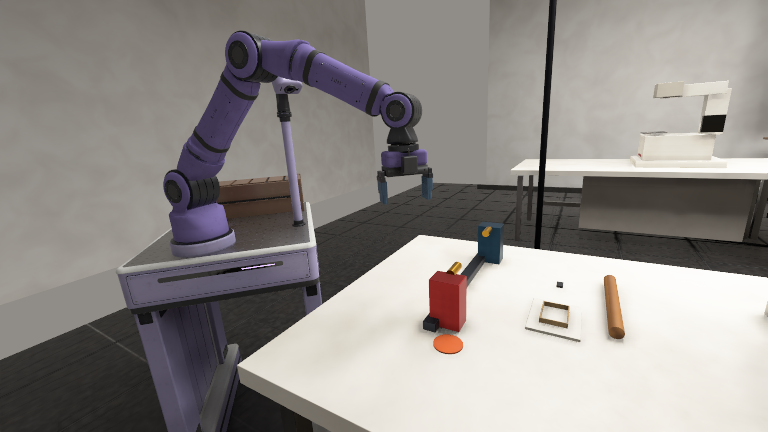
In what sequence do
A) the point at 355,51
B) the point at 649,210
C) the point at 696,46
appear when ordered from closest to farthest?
the point at 649,210, the point at 696,46, the point at 355,51

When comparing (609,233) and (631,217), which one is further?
(609,233)

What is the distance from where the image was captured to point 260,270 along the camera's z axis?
1.038m

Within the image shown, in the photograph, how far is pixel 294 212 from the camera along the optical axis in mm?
1256

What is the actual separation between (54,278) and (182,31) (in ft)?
9.921

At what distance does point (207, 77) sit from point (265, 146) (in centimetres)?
120.1

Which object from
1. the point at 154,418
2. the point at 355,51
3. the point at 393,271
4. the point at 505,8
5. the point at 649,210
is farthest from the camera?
the point at 355,51

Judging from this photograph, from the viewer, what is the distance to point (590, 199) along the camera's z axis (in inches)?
133.11

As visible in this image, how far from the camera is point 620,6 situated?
190.34 inches

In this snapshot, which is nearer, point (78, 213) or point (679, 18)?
point (78, 213)

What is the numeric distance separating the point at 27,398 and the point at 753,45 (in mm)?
7867

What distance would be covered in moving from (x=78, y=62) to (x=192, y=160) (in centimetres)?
354.6

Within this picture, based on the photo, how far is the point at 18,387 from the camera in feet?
6.113

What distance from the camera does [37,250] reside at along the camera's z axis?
9.987ft

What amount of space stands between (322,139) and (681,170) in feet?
16.871

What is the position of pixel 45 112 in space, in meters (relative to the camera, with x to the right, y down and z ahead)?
(-3.105, -0.949, 3.014)

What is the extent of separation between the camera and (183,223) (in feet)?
3.249

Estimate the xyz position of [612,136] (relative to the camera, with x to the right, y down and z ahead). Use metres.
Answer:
(3.669, -1.276, 5.275)

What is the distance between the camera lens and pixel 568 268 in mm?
1132

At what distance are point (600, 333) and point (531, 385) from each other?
0.273 metres

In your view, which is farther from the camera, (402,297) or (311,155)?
(311,155)

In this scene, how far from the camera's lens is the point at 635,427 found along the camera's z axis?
0.547 m

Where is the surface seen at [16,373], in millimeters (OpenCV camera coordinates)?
(-2216, 950, 1981)
